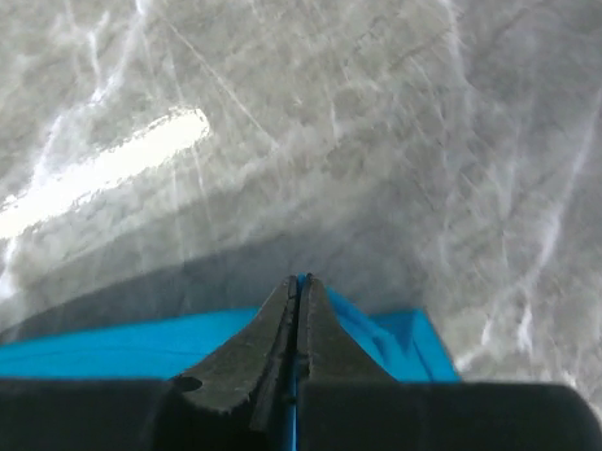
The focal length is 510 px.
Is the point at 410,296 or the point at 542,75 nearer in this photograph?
the point at 542,75

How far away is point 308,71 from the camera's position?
183mm

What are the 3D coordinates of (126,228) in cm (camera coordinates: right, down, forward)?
(-6.9, 0.1, 20.5)

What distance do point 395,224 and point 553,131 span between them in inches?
2.65

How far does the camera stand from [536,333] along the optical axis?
208 mm

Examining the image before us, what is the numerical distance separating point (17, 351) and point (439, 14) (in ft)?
0.716

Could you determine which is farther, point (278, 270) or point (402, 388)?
point (278, 270)

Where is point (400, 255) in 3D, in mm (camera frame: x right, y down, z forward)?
(39, 12, 202)

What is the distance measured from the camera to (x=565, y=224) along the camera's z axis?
0.635 ft

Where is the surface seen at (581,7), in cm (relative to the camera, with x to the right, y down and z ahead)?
(9.7, -7.5, 17.1)

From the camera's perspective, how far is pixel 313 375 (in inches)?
3.12

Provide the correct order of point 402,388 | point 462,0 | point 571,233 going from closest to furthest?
point 402,388, point 462,0, point 571,233

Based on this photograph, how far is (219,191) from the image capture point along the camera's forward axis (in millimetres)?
198

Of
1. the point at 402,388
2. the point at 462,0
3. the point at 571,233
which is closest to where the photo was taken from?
the point at 402,388

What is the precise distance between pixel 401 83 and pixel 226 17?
2.60 inches

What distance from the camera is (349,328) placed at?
20.7 centimetres

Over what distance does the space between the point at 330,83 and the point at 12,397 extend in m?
0.165

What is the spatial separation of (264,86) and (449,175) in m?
0.076

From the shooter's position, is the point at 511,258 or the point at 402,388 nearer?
the point at 402,388

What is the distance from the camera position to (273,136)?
0.191 m

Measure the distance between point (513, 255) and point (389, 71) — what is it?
0.087 meters

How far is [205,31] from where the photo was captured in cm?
18.1

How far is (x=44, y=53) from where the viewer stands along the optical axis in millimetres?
187
